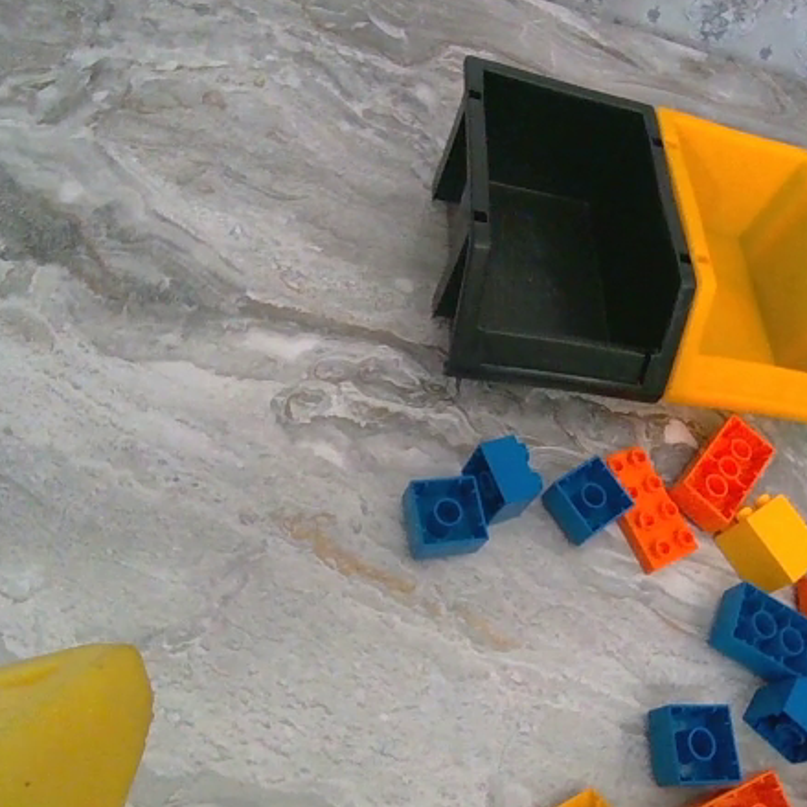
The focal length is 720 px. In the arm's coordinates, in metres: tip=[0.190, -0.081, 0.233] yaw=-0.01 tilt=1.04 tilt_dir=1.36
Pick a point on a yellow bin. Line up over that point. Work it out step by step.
Yellow bin: at (785, 317)
Spot straight below the gripper: (318, 799)
Gap right in the picture ≈ 0.258 m
Gap up in the picture ≈ 0.282 m
Picture right, in the arm's axes = (cos(yaw), sin(yaw)) = (cos(-0.01), sin(-0.01)) = (1.000, -0.010)
Picture up, in the arm's axes = (-sin(yaw), cos(yaw)) = (0.010, 1.000)
Move = gap right × picture right + gap up × picture up = 0.258 × (1.000, -0.010) + 0.282 × (0.010, 1.000) = (0.261, 0.279) m
Target = tip + move = (0.190, -0.081) + (0.261, 0.279) = (0.451, 0.198) m
Distance to move = √(0.261² + 0.279²) = 0.382 m
Already lined up (within 0.02 m)? 0.382 ≥ 0.02, so no
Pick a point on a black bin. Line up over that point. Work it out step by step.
Black bin: at (565, 293)
Spot straight below the gripper: (318, 799)
Gap right in the picture ≈ 0.111 m
Gap up in the picture ≈ 0.277 m
Picture right, in the arm's axes = (cos(yaw), sin(yaw)) = (cos(-0.01), sin(-0.01)) = (1.000, -0.010)
Picture up, in the arm's axes = (-sin(yaw), cos(yaw)) = (0.010, 1.000)
Move = gap right × picture right + gap up × picture up = 0.111 × (1.000, -0.010) + 0.277 × (0.010, 1.000) = (0.114, 0.276) m
Target = tip + move = (0.190, -0.081) + (0.114, 0.276) = (0.304, 0.195) m
Distance to move = √(0.114² + 0.276²) = 0.299 m
Already lined up (within 0.02 m)? 0.299 ≥ 0.02, so no
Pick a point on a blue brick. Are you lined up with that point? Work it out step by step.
Blue brick: at (760, 633)
Spot straight below the gripper: (318, 799)
Gap right in the picture ≈ 0.203 m
Gap up in the picture ≈ 0.077 m
Picture right, in the arm's axes = (cos(yaw), sin(yaw)) = (cos(-0.01), sin(-0.01)) = (1.000, -0.010)
Picture up, in the arm's axes = (-sin(yaw), cos(yaw)) = (0.010, 1.000)
Move = gap right × picture right + gap up × picture up = 0.203 × (1.000, -0.010) + 0.077 × (0.010, 1.000) = (0.204, 0.075) m
Target = tip + move = (0.190, -0.081) + (0.204, 0.075) = (0.394, -0.006) m
Distance to move = √(0.204² + 0.075²) = 0.217 m
Lined up (within 0.02 m)? 0.217 ≥ 0.02, so no
